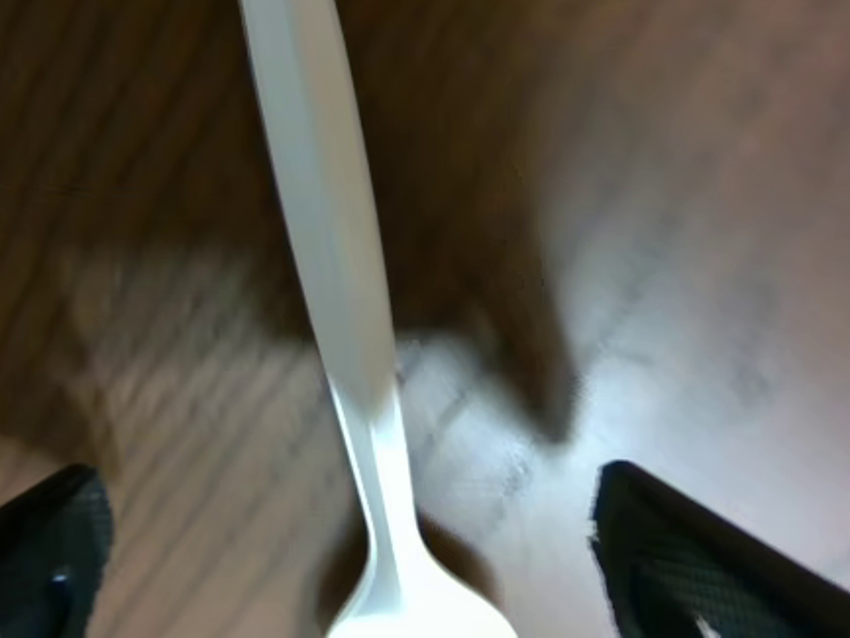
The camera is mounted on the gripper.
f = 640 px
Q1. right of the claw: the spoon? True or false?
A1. True

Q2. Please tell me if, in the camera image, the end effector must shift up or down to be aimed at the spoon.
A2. Down

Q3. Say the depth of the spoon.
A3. About 109 mm

